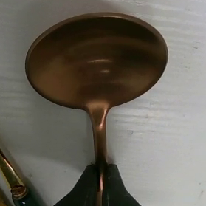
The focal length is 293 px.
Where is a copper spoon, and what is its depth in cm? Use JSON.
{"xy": [96, 61], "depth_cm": 10.8}
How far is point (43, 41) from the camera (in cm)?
10.2
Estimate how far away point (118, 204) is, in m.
0.09
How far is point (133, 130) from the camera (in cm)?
13.9
